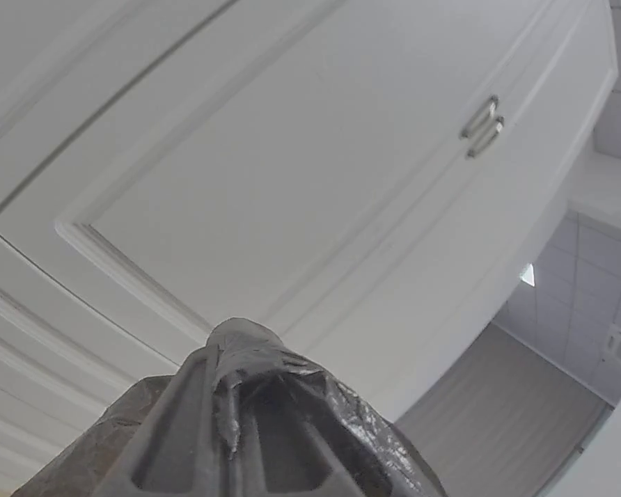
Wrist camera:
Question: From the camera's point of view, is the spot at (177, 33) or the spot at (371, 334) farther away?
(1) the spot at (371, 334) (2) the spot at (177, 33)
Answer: 1

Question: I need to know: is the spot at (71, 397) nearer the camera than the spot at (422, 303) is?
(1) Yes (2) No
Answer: 1

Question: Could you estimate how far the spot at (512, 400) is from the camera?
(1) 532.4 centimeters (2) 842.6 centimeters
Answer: 1

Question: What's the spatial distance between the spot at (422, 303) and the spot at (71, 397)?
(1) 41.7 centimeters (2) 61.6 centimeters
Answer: 2

